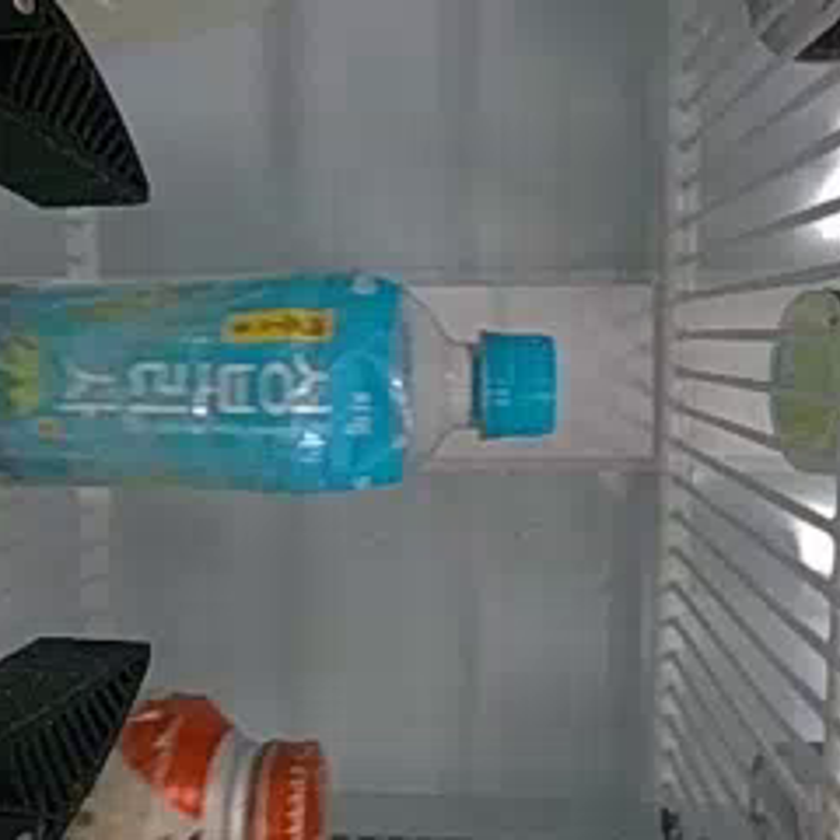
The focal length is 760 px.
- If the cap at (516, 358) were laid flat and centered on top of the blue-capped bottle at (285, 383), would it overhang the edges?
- No.
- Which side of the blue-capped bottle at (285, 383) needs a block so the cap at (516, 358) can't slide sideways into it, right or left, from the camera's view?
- Right.
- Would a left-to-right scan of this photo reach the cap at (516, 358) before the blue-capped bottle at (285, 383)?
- No.
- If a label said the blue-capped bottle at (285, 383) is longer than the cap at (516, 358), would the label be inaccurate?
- No.
